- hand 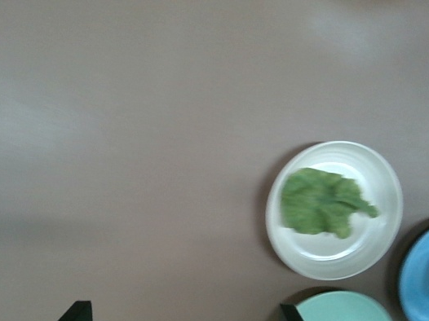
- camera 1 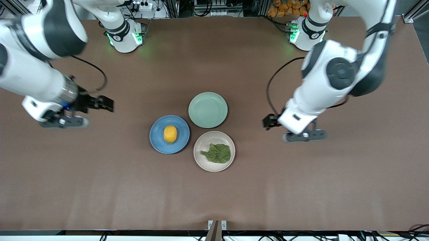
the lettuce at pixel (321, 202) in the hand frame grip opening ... 0.085 m
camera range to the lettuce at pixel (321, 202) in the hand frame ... 0.442 m
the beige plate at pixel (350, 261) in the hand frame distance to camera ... 0.461 m
